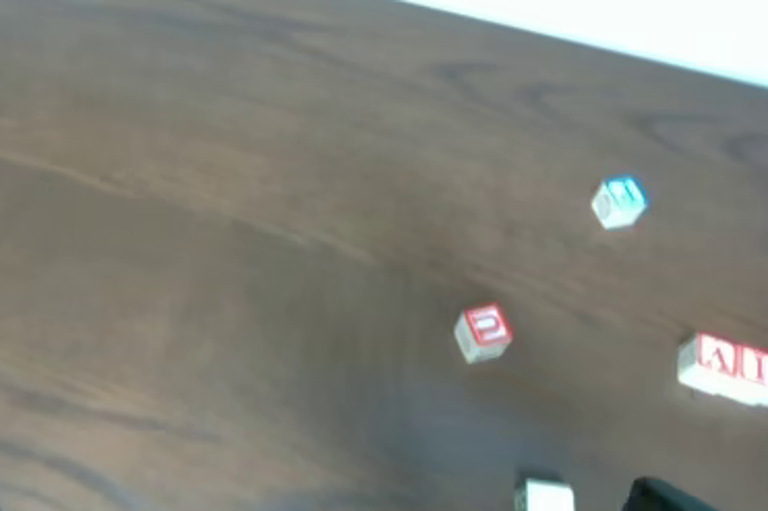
**Question:** hey, in this photo is the blue-faced cube at (622, 199) on the left or right side of the block at (485, 336)?
A: right
B: left
**Answer:** A: right

**Question:** Which way does the block at (485, 336) have to go in the picture to reach the blue-faced cube at (622, 199)? Up or down?
A: up
B: down
**Answer:** A: up

**Question:** In the robot's view, is the block at (485, 336) narrower than 20 mm?
A: No
B: Yes
**Answer:** A: No

